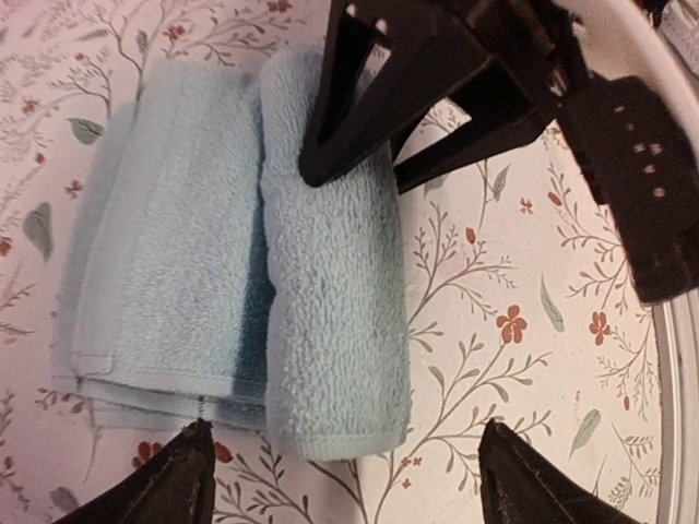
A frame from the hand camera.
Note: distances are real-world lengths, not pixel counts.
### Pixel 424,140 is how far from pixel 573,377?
5.9 inches

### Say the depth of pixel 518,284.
6.8 inches

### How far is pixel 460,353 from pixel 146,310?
5.1 inches

